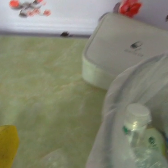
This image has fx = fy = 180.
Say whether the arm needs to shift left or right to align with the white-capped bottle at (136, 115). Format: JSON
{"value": "right"}
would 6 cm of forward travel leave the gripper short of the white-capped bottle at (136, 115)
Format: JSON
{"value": true}
